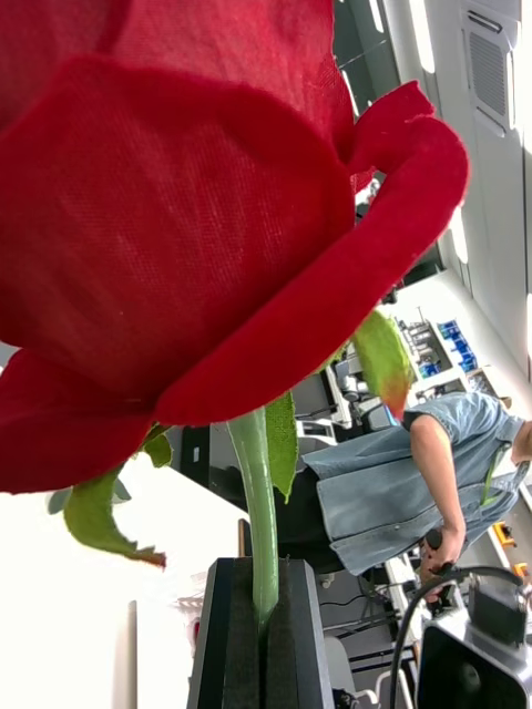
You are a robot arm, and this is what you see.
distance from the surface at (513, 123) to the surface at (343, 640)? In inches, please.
~170.0 inches
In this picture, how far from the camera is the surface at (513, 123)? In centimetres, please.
~370.1 centimetres
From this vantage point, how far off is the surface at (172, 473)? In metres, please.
~0.805 metres
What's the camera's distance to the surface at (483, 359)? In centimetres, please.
~574.1 centimetres
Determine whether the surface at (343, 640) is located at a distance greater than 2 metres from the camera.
Yes
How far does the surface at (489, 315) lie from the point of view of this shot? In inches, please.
~240.1 inches
